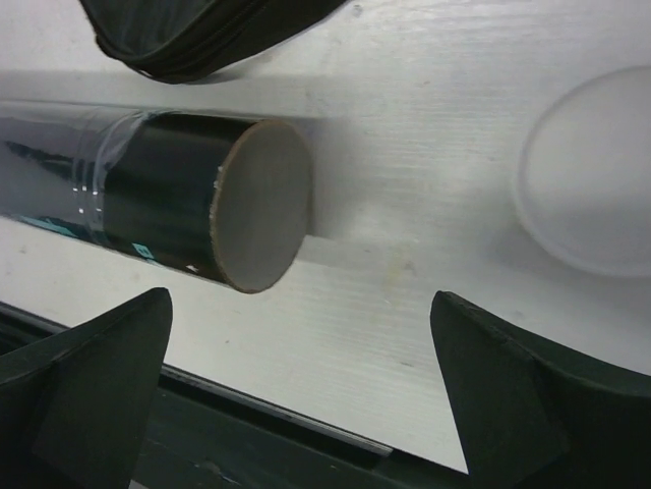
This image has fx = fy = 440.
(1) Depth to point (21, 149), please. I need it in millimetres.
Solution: 181 mm.
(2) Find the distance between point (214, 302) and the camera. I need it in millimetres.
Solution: 253 mm.
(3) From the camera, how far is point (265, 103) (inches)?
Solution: 7.4 in.
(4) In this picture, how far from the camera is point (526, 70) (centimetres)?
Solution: 14.0 cm.
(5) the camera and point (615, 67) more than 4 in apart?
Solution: Yes.
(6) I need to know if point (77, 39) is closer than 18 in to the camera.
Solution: Yes.
